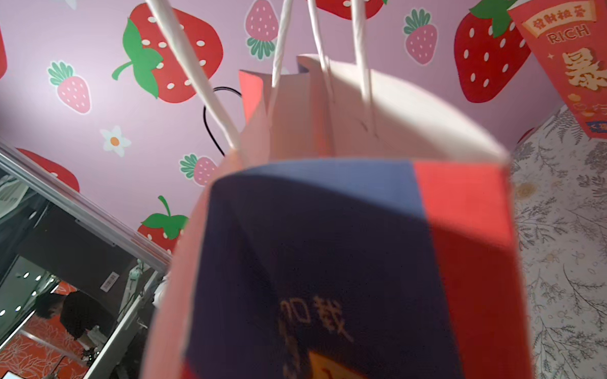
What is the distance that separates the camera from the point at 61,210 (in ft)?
2.911

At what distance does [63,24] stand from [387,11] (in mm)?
619

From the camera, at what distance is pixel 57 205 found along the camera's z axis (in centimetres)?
79.9

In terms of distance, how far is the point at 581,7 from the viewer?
0.445m

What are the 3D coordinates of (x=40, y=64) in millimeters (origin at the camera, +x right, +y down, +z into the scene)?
(-518, -226, 715)

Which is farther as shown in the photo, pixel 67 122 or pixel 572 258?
pixel 67 122

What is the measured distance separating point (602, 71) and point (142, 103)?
799 millimetres

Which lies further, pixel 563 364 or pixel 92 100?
pixel 92 100

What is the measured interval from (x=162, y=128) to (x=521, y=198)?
29.05 inches

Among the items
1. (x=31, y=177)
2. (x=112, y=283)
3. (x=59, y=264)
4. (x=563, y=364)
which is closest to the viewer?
(x=563, y=364)

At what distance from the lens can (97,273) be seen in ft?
3.036

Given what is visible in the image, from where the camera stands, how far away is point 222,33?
0.700m

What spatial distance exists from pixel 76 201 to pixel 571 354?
0.957 m

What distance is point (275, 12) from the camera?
69.0 centimetres

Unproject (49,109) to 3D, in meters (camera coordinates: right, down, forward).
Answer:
(-0.527, -0.151, 0.745)

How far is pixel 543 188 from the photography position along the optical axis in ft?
2.001

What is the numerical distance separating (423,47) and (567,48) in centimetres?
26.4

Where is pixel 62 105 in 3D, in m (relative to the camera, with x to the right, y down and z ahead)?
(-0.497, -0.158, 0.742)

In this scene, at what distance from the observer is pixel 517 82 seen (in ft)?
2.436

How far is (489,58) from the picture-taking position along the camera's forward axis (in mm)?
726

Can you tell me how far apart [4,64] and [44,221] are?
0.346 metres

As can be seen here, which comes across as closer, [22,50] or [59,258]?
[22,50]

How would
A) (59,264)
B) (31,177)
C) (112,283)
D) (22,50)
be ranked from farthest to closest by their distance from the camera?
(112,283) > (59,264) > (31,177) > (22,50)
